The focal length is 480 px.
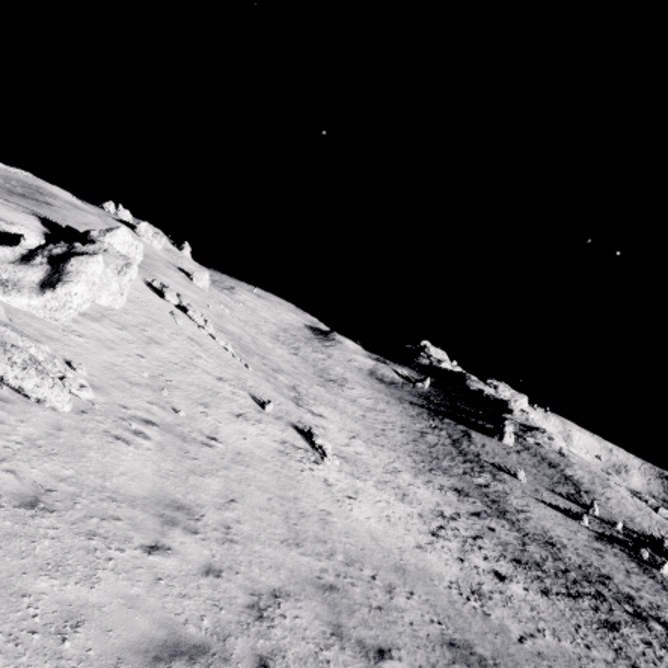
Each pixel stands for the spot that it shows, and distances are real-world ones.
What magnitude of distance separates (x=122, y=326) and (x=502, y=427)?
67712mm

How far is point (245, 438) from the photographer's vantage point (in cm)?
1825

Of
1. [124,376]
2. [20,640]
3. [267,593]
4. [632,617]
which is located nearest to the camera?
[20,640]

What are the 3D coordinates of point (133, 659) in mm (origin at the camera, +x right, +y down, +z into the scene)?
(-2340, 3752, 5843)

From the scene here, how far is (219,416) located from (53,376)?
842 centimetres

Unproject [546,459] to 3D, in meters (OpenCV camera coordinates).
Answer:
(31.47, 18.33, 75.05)

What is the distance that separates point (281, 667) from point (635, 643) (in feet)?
74.7

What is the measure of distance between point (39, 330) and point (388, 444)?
3624 cm

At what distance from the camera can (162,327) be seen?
71.8 feet

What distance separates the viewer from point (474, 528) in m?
29.9

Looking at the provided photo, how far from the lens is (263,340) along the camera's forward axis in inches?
2485

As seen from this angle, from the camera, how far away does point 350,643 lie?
9.90 metres

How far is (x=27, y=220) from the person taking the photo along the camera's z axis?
20.9 m

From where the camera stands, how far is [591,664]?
17889 mm

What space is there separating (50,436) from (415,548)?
1498 centimetres

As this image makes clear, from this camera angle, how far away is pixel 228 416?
1892 centimetres

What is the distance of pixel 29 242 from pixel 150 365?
7078mm

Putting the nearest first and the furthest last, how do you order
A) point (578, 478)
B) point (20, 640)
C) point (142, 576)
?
1. point (20, 640)
2. point (142, 576)
3. point (578, 478)

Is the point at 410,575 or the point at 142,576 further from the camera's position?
the point at 410,575

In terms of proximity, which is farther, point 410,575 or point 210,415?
point 210,415

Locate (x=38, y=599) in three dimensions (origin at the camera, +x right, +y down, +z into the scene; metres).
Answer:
(-3.41, 3.03, 5.69)

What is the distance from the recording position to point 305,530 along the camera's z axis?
46.6 feet

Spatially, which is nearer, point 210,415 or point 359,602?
point 359,602
